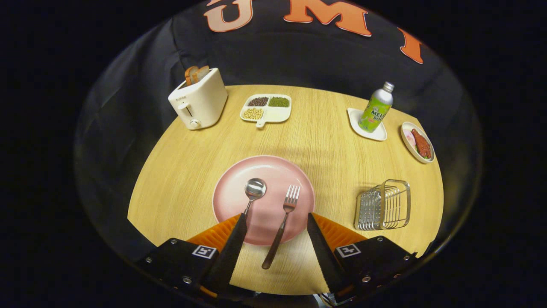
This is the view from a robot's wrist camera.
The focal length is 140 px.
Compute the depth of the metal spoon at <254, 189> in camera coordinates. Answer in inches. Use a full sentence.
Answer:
Along the camera's viewing axis, the metal spoon at <254, 189> is 11.1in out.
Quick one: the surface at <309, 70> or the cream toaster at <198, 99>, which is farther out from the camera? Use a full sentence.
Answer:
From the camera's viewpoint, the farther of the cream toaster at <198, 99> and the surface at <309, 70> is the surface at <309, 70>.
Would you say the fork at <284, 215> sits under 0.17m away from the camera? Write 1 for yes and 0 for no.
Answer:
0
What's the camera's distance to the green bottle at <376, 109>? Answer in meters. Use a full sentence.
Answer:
The green bottle at <376, 109> appears at a camera distance of 0.279m.
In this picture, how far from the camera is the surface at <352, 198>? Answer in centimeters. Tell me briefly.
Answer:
The surface at <352, 198> is at a depth of 26.4cm.
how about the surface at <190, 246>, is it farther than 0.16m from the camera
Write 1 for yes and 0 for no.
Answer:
0
